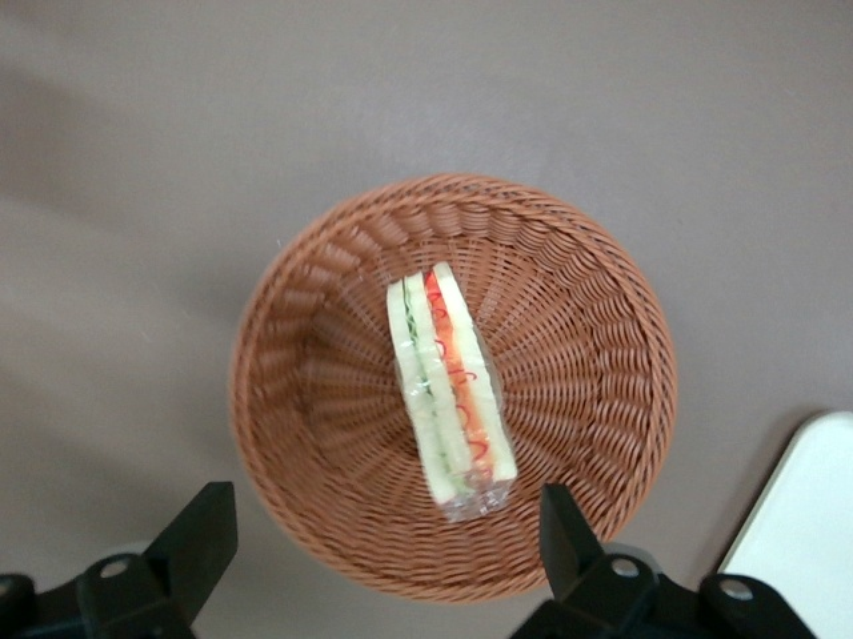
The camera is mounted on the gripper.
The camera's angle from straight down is 9°.
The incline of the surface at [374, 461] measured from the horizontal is 4°.
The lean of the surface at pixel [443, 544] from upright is 36°.
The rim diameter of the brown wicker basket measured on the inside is 0.27 m.
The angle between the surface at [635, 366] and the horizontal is 63°.
